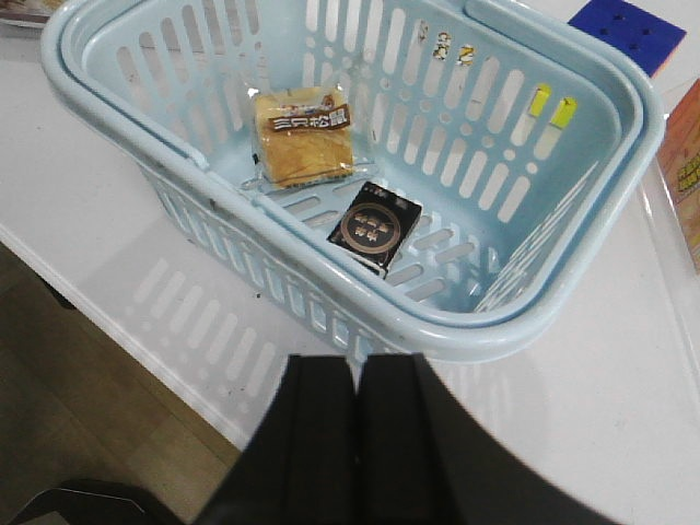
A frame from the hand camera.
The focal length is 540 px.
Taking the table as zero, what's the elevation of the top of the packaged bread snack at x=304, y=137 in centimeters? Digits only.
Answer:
8.2
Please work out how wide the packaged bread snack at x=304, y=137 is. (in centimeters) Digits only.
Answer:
7.6
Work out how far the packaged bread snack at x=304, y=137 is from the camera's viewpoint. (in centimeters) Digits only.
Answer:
43.5
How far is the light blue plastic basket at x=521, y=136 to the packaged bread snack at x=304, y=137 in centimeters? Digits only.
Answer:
16.6
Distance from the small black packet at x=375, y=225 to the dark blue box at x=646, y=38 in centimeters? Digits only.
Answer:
30.0
